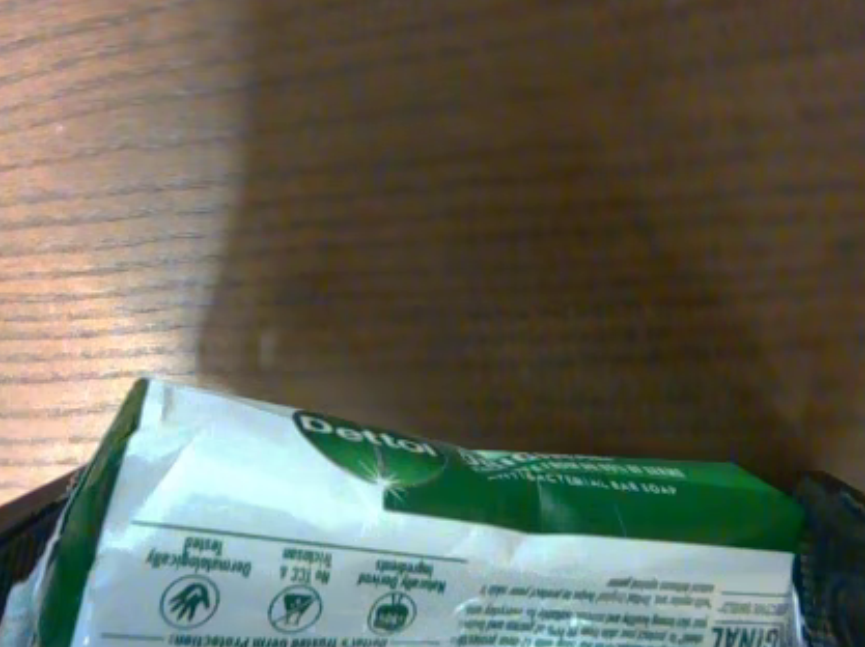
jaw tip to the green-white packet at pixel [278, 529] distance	0.031 meters.
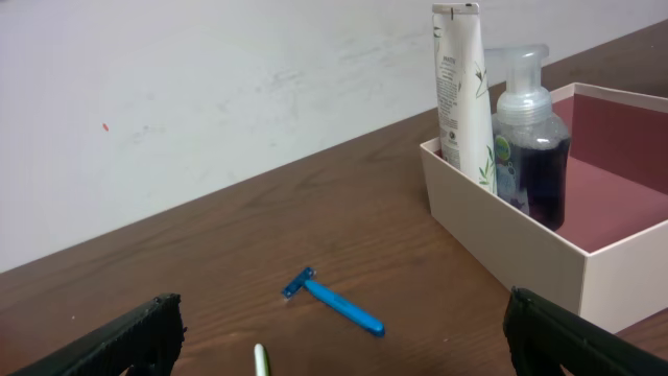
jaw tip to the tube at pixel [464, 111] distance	0.247 meters.
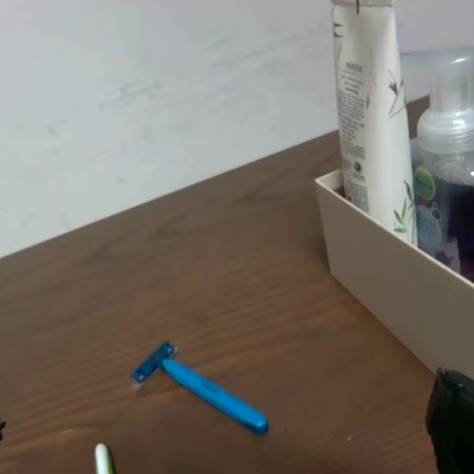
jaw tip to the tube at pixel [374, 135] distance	0.247 meters.
